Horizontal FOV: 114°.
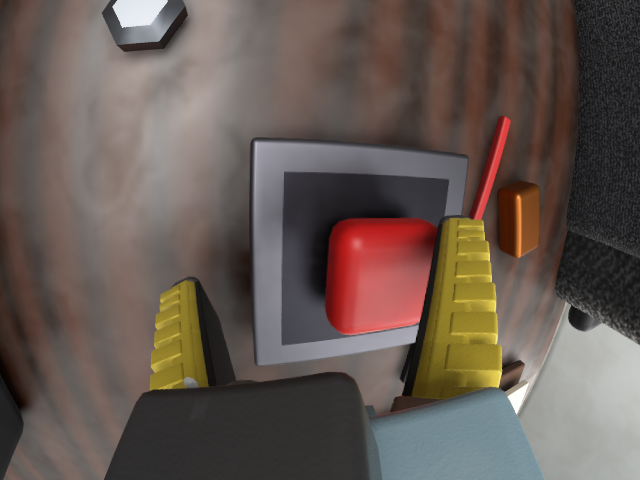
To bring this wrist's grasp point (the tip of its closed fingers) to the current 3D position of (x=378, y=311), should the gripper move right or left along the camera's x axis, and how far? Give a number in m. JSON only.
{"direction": "right", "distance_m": 0.027}

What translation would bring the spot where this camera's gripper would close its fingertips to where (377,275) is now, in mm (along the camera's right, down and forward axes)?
(25, 0, -3)

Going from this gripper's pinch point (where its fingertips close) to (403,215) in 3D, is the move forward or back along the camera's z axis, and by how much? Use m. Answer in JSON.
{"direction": "forward", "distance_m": 0.028}

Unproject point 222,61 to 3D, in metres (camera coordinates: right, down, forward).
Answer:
(-0.050, -0.092, 0.143)

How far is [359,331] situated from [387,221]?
5.3 centimetres

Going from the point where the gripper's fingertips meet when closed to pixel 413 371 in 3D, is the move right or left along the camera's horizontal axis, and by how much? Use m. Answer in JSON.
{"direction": "right", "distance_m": 0.022}

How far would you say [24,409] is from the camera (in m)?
0.158

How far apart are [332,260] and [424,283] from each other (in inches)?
1.83

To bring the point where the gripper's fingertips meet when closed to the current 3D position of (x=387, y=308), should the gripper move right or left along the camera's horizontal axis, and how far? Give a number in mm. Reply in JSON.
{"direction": "right", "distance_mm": 32}

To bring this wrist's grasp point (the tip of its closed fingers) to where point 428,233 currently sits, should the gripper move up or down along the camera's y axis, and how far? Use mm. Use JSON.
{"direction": "up", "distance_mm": 19}

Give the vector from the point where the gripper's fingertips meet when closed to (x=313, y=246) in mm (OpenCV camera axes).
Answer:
(-3, -12, 18)

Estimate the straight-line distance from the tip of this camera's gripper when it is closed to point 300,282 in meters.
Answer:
0.025

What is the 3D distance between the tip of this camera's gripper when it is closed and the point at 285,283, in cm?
2.7

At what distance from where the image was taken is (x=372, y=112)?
17.5 cm

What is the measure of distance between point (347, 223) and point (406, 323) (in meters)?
0.060

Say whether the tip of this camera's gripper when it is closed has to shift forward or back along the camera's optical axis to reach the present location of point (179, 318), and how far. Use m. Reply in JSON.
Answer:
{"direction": "back", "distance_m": 0.031}

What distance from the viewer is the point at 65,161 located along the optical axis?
0.132m

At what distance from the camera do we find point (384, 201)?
0.163 metres

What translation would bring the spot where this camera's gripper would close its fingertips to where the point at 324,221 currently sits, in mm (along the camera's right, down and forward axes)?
(2, -25, 15)

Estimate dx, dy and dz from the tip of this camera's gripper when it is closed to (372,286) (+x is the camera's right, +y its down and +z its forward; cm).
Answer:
(2.3, 0.5, -0.2)
